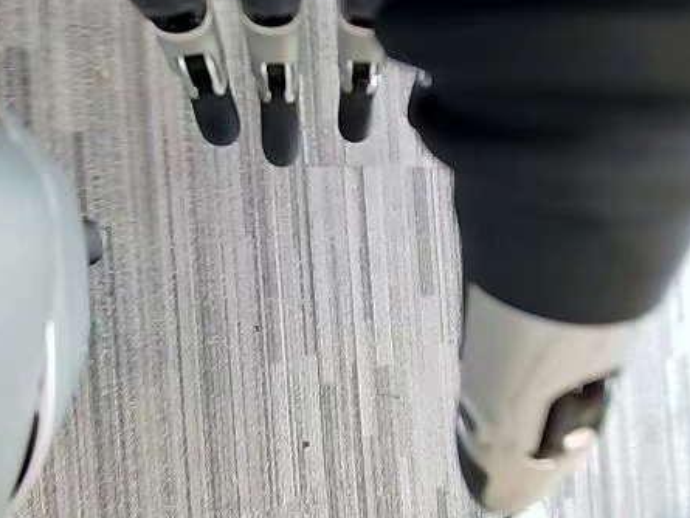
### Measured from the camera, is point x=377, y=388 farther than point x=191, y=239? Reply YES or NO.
YES

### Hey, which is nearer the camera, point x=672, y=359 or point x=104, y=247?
point x=104, y=247

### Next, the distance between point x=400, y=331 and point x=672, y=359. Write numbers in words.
eighty-seven centimetres

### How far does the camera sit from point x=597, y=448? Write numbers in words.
one hundred four centimetres

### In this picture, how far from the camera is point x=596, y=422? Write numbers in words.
seven centimetres

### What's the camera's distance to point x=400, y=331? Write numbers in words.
seventy-six centimetres

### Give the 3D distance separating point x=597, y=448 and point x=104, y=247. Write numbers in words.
one hundred four centimetres

